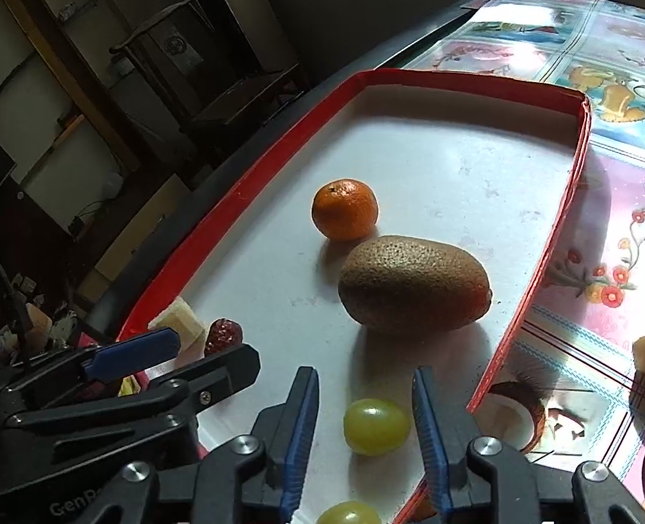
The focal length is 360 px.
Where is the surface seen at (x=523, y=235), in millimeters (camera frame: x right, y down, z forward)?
(101, -15, 163)

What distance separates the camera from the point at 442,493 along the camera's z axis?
63 millimetres

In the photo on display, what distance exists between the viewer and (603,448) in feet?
0.308

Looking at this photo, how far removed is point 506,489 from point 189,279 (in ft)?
0.746

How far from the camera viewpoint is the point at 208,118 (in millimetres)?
1312

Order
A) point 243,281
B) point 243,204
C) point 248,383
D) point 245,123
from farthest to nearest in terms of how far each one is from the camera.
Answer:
point 245,123 → point 243,204 → point 243,281 → point 248,383

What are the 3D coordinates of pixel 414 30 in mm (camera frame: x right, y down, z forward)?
(108, -301, 390)

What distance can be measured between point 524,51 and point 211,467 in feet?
1.323

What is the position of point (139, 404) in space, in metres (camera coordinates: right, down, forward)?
(-0.057, 0.042, 0.095)

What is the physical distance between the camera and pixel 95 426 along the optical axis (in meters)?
0.086

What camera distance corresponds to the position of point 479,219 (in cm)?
18.1

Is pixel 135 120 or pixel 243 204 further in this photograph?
pixel 135 120

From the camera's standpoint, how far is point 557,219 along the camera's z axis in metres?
0.128

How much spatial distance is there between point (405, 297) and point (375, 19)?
5.341 ft

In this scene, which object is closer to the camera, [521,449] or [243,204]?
[521,449]

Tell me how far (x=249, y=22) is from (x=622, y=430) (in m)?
1.903

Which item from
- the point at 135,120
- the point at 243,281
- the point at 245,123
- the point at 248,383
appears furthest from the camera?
the point at 135,120

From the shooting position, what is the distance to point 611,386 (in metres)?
0.106

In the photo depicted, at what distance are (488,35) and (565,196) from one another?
12.39 inches

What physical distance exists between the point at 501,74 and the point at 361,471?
1.058 ft

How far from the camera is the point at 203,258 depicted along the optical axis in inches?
9.63

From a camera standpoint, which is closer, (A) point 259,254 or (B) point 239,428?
(B) point 239,428

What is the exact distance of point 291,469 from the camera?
0.234 ft
